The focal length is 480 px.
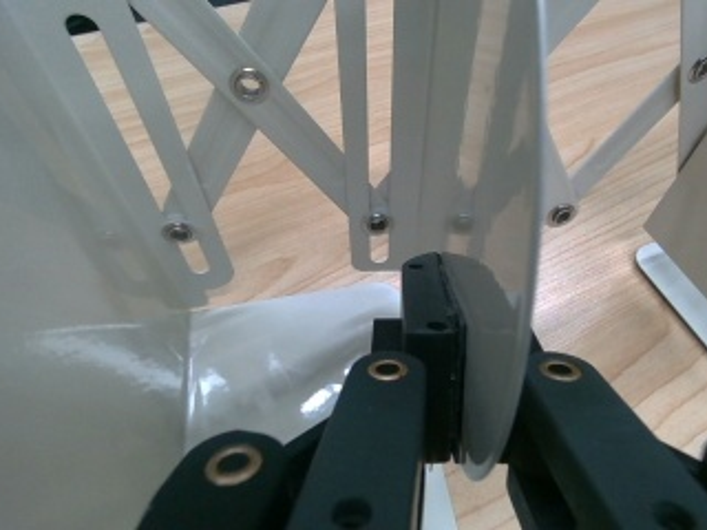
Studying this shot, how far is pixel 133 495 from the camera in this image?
13.1 cm

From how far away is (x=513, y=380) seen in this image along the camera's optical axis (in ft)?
0.210

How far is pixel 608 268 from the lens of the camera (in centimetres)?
20.6

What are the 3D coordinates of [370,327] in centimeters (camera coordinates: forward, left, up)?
(19.2, -0.7, -2.5)

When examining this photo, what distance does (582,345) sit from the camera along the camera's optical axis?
7.25 inches

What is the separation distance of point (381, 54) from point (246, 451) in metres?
0.299

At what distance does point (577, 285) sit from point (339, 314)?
4.09 inches

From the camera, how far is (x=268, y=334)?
0.193 meters

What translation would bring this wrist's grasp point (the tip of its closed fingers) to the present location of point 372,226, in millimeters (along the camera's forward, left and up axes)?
(24, 15, 19)

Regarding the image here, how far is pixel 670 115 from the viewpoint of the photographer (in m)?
0.268

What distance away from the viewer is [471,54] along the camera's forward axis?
0.069 metres

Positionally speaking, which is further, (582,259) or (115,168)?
(582,259)

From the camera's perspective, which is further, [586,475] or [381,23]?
[381,23]

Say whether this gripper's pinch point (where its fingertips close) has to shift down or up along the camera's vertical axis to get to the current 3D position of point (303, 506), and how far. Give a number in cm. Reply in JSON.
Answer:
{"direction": "down", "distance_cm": 1.6}

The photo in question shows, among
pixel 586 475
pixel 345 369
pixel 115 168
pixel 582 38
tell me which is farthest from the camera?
pixel 582 38

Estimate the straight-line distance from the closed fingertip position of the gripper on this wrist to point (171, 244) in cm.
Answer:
8.1

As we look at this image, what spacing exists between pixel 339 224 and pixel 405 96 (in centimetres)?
13.0

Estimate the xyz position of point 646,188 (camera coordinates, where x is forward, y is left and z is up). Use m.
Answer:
(0.235, -0.152, 0.040)

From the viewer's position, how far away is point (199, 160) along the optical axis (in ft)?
0.383

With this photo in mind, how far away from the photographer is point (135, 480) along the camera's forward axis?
13.4 centimetres

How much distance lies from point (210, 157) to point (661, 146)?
25.1cm

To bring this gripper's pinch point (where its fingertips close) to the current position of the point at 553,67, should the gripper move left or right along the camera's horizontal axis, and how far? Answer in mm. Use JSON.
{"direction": "right", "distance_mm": 110}

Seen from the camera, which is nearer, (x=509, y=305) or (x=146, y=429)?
(x=509, y=305)

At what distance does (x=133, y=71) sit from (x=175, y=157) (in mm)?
21

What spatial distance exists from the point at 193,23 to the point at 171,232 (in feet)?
0.211

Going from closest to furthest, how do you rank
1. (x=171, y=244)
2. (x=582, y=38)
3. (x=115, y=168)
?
(x=115, y=168)
(x=171, y=244)
(x=582, y=38)

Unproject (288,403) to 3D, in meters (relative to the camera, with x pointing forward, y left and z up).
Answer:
(0.176, 0.023, -0.050)
